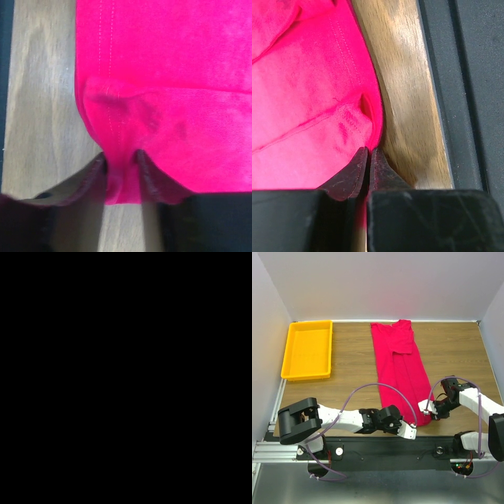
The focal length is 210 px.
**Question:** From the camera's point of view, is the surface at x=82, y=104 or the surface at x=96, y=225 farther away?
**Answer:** surface at x=82, y=104

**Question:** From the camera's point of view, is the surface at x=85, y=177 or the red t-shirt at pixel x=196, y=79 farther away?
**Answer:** red t-shirt at pixel x=196, y=79

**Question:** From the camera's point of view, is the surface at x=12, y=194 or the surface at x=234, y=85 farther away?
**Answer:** surface at x=12, y=194

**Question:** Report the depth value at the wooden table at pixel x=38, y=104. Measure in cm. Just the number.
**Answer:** 14.1

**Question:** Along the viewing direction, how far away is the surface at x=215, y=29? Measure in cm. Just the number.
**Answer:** 12.5

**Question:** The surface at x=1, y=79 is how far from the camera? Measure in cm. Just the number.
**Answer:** 14.2

